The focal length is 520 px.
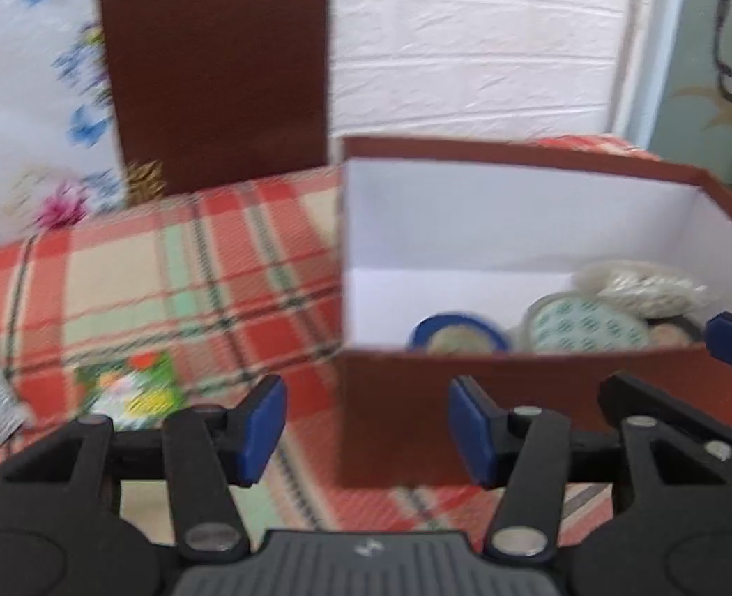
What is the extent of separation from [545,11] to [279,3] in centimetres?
34.7

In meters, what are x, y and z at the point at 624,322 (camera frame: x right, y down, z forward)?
(0.157, 0.017, 0.288)

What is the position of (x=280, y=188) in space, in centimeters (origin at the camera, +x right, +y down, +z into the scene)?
(-7.5, -9.5, 44.5)

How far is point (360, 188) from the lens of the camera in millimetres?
326

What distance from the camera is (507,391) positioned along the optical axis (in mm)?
187

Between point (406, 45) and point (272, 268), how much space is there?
0.962ft

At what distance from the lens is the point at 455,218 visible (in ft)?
1.138

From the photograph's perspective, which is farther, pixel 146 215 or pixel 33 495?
pixel 146 215

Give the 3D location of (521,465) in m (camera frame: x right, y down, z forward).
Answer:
(0.026, 0.028, 0.080)

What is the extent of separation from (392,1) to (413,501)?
0.450m

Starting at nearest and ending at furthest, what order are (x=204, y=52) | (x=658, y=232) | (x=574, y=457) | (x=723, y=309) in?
(x=574, y=457) < (x=723, y=309) < (x=658, y=232) < (x=204, y=52)

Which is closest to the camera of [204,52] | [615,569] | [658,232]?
[615,569]

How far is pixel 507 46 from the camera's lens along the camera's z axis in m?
0.551

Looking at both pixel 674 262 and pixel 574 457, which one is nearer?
pixel 574 457

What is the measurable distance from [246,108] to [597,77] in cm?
51.1

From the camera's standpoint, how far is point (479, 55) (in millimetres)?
542

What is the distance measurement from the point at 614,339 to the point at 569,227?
0.110 metres

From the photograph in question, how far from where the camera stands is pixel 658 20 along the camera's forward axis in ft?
1.940

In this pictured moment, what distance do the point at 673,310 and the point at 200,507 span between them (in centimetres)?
32.2

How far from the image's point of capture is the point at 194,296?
342mm

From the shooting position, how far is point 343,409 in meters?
0.196

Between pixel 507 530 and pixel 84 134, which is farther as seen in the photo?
pixel 84 134

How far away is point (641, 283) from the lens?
0.299m
